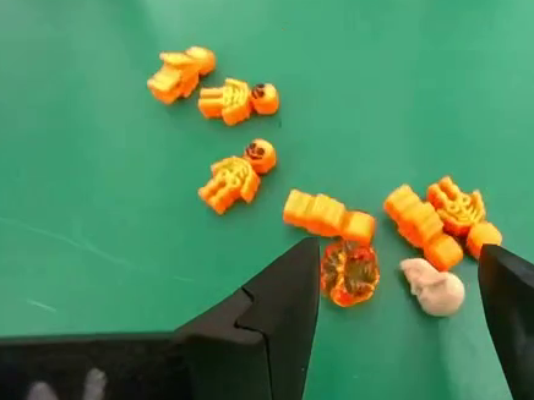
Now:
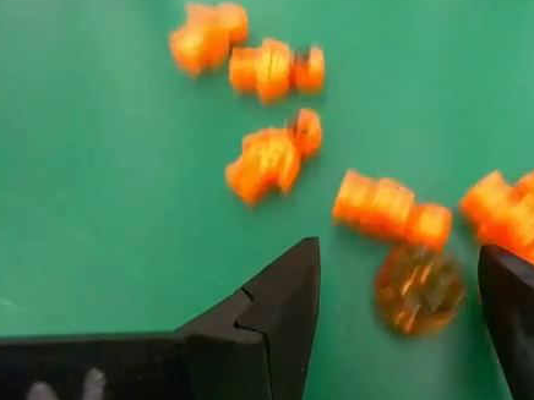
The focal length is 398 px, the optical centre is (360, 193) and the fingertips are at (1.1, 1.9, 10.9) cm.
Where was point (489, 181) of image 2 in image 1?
[401, 191]
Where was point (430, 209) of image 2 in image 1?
[357, 215]
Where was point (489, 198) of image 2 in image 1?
[401, 205]
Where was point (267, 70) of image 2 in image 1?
[230, 105]
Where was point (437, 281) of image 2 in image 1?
[364, 268]
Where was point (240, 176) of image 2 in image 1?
[210, 195]
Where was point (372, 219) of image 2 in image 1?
[312, 224]
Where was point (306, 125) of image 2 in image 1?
[262, 152]
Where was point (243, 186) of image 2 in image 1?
[213, 202]
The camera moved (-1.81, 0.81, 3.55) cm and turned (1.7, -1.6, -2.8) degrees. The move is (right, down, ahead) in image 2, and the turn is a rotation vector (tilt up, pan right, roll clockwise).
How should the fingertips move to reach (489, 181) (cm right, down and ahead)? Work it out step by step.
In image 1: (401, 191)
Lens distortion: small
Without the rotation = (401, 191) rotated by (-1.7, 1.6, 2.8) degrees = (412, 205)
Shift in x = 412 - 489 = -77 px
Pixels from centre = 412 - 360 = 52 px
Depth = (focal length · move right - pixels from centre · move ahead) / shift = (398 · (-1.81) - 52 · 3.55) / (-77) = (-720.38 - 184.6) / (-77) = -904.98 / (-77) = 11.8 cm
Right of the camera = (x - centre x) · depth / focal length = (489 - 360) · 11.8 / 398 = 3.8 cm
Down from the camera = (y - centre y) · depth / focal length = (181 - 193) · 11.8 / 398 = -0.4 cm
Offset = (right, down, depth) - fingertips = (3.8, -0.4, 11.8) - (1.1, 1.9, 10.9) = (2.7, -2.3, 0.9) cm
Would closing now pinch that exact spot? no
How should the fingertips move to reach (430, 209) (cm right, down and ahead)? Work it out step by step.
In image 1: (357, 215)
Lens distortion: small
Without the rotation = (357, 215) rotated by (-1.7, 1.6, 2.8) degrees = (367, 227)
Shift in x = 367 - 430 = -63 px
Pixels from centre = 367 - 360 = 7 px
Depth = (focal length · move right - pixels from centre · move ahead) / shift = (398 · (-1.81) - 7 · 3.55) / (-63) = (-720.38 - 24.85) / (-63) = -745.23 / (-63) = 11.8 cm
Right of the camera = (x - centre x) · depth / focal length = (430 - 360) · 11.8 / 398 = 2.1 cm
Down from the camera = (y - centre y) · depth / focal length = (209 - 193) · 11.8 / 398 = 0.5 cm
Offset = (right, down, depth) - fingertips = (2.1, 0.5, 11.8) - (1.1, 1.9, 10.9) = (1.0, -1.4, 0.9) cm
Would closing now pinch that exact spot? maybe
